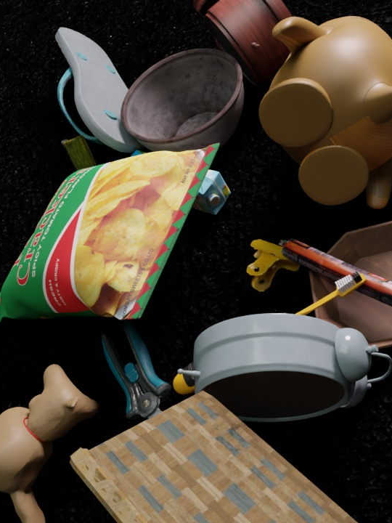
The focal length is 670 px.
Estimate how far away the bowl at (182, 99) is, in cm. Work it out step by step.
Edge pixels: (123, 99), (244, 99)
Actual span ≈ 13.9 cm
Span in the image = 244 − 123 = 121 px
Distance from the camera = focal length × actual span ÷ span in the image = 670 × 13.9 ÷ 121 = 77.0 cm
